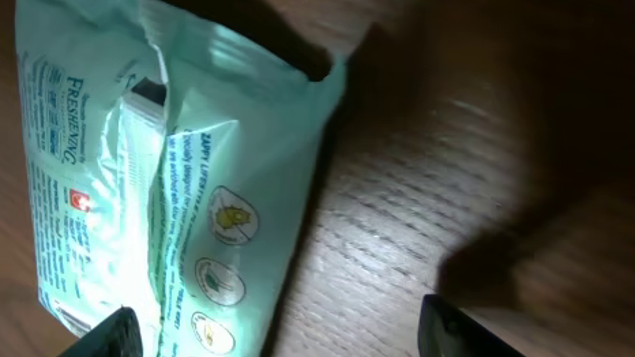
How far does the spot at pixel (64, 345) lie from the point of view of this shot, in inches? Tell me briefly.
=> The spot at pixel (64, 345) lies at roughly 7.4 in from the camera.
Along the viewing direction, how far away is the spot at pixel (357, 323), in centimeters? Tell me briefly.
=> From the lens, the spot at pixel (357, 323) is about 11.4 cm away.
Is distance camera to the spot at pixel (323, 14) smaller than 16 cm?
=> yes
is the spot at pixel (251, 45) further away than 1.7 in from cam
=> yes
